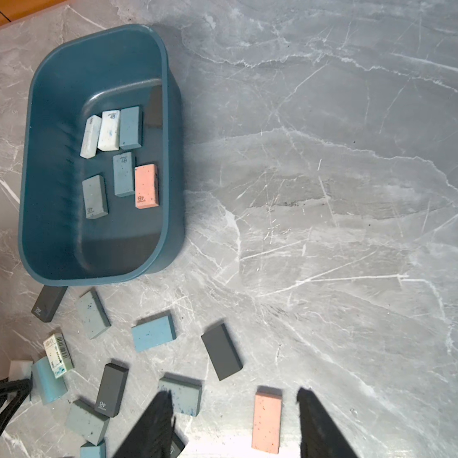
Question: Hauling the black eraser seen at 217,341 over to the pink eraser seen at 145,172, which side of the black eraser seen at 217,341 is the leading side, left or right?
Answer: left

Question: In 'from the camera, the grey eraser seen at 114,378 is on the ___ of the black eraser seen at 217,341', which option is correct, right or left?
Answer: left

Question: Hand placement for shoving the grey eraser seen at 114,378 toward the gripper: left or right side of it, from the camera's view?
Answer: left

